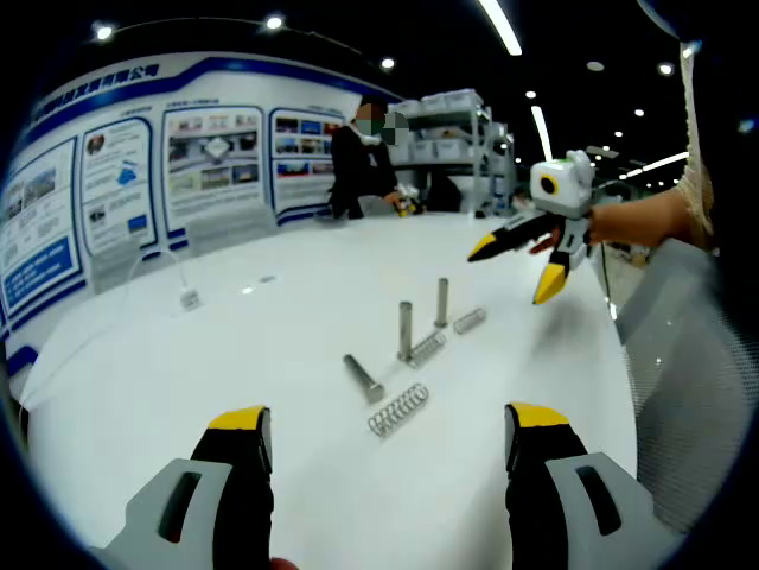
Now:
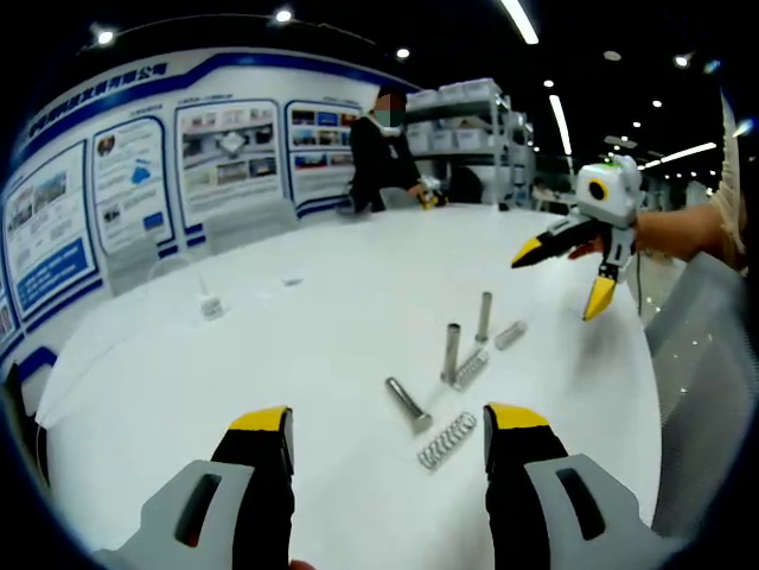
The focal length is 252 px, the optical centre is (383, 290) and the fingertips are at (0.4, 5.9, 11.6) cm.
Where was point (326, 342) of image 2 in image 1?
[294, 329]
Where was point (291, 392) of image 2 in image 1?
[261, 380]
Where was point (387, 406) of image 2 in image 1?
[345, 382]
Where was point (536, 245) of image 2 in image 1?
[491, 239]
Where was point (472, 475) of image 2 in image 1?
[426, 444]
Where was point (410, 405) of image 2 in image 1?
[365, 379]
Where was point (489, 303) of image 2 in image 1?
[446, 289]
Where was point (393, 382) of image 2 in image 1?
[351, 359]
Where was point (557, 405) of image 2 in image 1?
[517, 383]
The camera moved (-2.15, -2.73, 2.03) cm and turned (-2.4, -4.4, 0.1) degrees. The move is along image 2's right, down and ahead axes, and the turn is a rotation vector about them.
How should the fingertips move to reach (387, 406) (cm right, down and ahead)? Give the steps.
In image 1: (345, 382)
Lens distortion: too large to triangulate
Depth by eye ≈ 19.9 cm
Right of the camera ≈ 0.3 cm
Down from the camera ≈ 9.9 cm
From the fingertips = (right, down, depth) - fingertips = (0.3, 9.9, 19.9) - (0.4, 5.9, 11.6) = (-0.1, 4.0, 8.3) cm
Would the fingertips close on that exact spot? no
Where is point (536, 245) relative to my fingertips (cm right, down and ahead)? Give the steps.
In image 1: (491, 239)
Lens distortion: too large to triangulate
Depth by eye ≈ 25.0 cm
Right of the camera ≈ 17.8 cm
Down from the camera ≈ -5.3 cm
From the fingertips = (right, down, depth) - fingertips = (17.8, -5.3, 25.0) - (0.4, 5.9, 11.6) = (17.4, -11.2, 13.4) cm
Would the fingertips close on that exact spot? no
